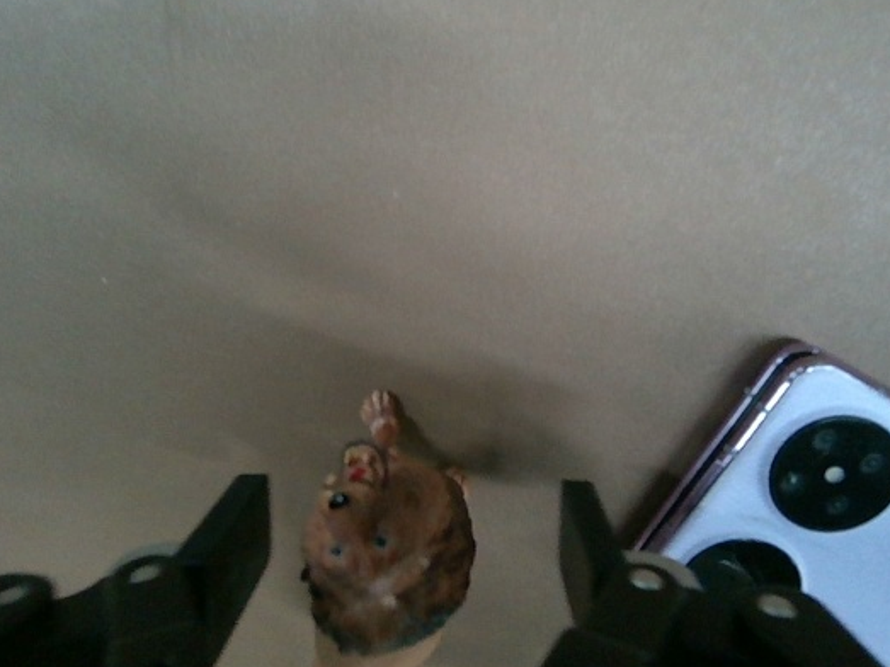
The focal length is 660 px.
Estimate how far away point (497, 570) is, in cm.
18.4
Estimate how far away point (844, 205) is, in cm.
15.3
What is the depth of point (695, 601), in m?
0.111
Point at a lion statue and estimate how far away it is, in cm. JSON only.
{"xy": [388, 552], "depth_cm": 12.1}
